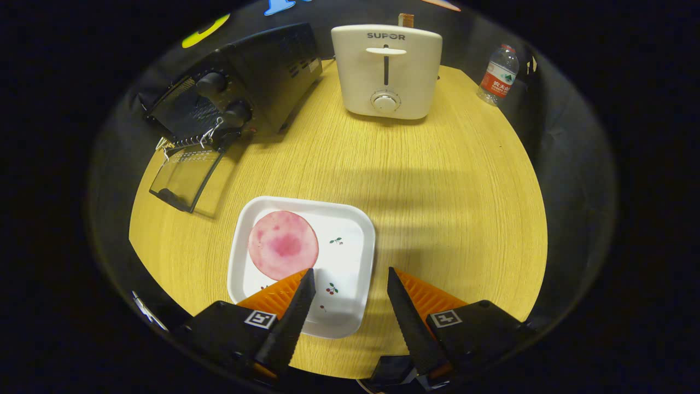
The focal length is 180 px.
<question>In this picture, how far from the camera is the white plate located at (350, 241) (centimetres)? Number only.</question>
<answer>16</answer>
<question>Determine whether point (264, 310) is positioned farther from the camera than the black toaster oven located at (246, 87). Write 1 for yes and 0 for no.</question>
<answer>0</answer>
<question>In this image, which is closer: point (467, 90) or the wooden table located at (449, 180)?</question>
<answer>wooden table located at (449, 180)</answer>
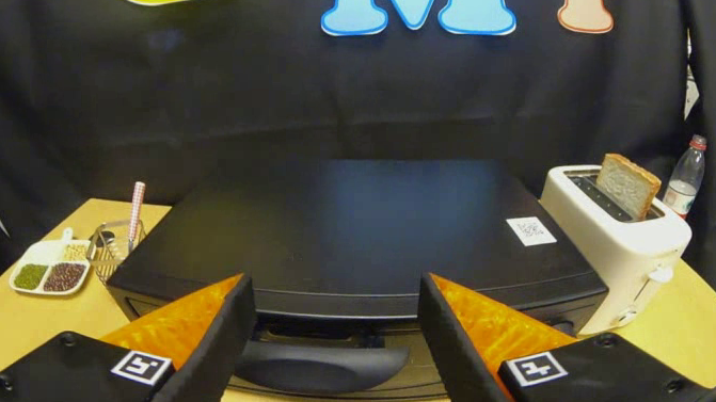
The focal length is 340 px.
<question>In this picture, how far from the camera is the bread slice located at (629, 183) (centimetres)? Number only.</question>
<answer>32</answer>
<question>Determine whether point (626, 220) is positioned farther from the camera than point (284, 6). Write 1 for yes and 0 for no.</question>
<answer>0</answer>
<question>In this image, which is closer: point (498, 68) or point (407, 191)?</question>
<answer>point (407, 191)</answer>
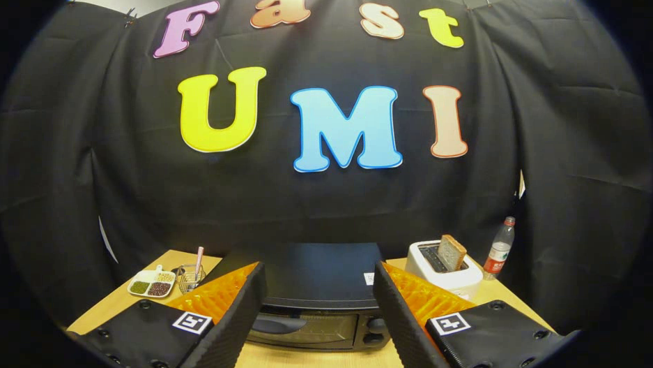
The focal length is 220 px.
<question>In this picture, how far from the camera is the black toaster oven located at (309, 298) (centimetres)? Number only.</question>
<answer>30</answer>
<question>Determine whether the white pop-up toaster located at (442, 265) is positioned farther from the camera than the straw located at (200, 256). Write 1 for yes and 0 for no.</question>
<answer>0</answer>
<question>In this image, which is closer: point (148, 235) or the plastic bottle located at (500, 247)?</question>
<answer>plastic bottle located at (500, 247)</answer>
